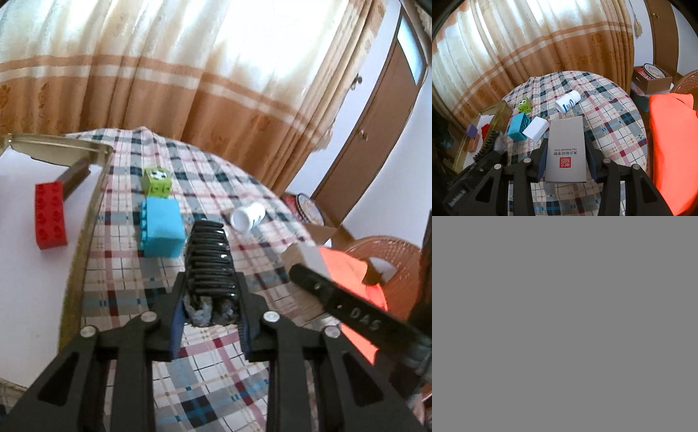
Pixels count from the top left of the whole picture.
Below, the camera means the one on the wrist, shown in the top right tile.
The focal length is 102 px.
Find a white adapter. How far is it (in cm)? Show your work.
Location: (537, 129)
Edge pixels: (528, 138), (545, 119)
Span in pixels = √((545 - 528)² + (138 - 119)²) = 25 px
Physical span ≈ 5.3 cm
Distance = focal length × physical span / span in pixels = 102 × 5.3 / 25 = 21.6 cm
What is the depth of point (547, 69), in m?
0.566
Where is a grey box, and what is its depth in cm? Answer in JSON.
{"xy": [566, 149], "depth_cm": 9.8}
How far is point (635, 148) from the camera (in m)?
0.122
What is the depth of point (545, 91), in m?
0.341
